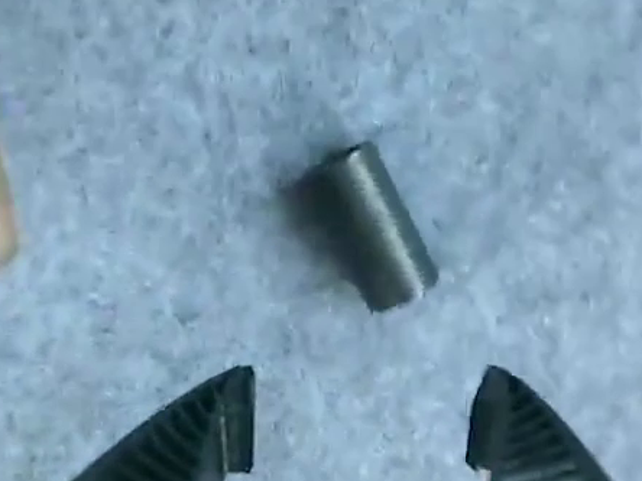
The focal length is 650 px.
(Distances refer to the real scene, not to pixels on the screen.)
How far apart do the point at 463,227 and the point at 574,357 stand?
47 millimetres

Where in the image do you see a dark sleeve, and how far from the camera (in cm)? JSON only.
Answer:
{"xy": [373, 227], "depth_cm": 14.7}

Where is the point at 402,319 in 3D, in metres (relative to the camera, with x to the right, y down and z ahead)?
(0.021, 0.020, 0.165)

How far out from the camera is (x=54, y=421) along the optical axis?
156 millimetres

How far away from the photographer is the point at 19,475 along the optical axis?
0.515 ft

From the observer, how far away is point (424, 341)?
0.547 ft

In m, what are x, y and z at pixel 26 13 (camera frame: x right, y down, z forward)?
(-0.064, -0.049, 0.143)

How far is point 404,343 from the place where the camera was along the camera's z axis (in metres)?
0.166

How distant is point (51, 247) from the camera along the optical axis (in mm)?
149

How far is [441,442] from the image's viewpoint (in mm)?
171

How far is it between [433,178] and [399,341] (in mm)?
42

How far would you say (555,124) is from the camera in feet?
0.539

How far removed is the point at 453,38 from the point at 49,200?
0.101 m

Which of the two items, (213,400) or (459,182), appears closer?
(213,400)

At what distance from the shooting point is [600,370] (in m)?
0.175

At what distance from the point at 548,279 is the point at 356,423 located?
0.062m

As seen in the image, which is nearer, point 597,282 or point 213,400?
point 213,400
